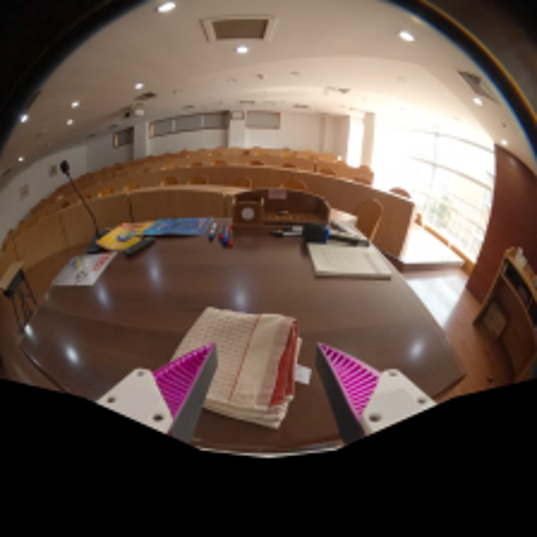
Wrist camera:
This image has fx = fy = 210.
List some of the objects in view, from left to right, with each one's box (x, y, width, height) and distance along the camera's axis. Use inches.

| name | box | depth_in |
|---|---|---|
| black microphone | [60, 161, 45, 93] | 24.4 |
| yellow book | [98, 221, 55, 31] | 29.2 |
| blue book | [144, 218, 69, 17] | 32.3 |
| folded beige cloth | [175, 307, 125, 122] | 11.1 |
| wooden chair | [233, 177, 19, 12] | 104.3 |
| wooden desk organizer | [233, 189, 98, 39] | 31.4 |
| wooden chair | [280, 177, 27, 15] | 104.8 |
| open notebook | [307, 242, 84, 38] | 24.4 |
| wooden chair | [352, 199, 32, 43] | 79.6 |

